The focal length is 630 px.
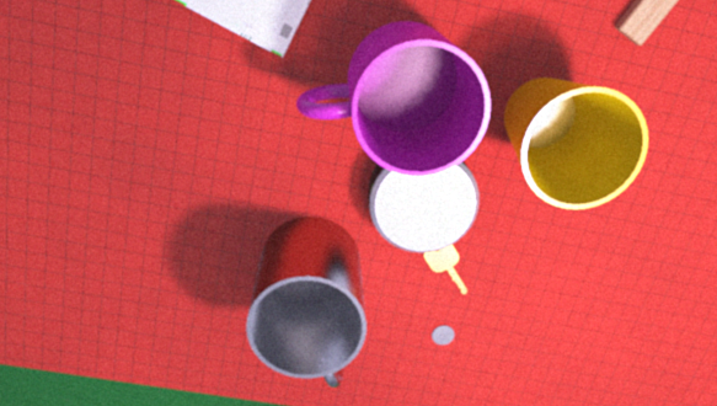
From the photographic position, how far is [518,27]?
47.3cm

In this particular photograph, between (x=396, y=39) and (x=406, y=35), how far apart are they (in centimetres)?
1.1

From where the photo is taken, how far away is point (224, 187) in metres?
0.511

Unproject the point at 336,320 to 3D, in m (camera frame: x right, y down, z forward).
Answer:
(-0.018, 0.095, 0.515)

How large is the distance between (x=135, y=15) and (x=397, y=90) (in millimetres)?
198

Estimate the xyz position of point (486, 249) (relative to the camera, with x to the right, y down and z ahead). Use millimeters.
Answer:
(109, 39, 542)

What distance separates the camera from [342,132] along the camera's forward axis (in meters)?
0.498

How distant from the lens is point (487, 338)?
1.891 ft

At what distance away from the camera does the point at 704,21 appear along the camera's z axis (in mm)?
477

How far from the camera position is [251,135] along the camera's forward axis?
49.6cm

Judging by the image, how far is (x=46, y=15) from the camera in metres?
0.456

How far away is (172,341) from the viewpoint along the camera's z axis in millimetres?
563

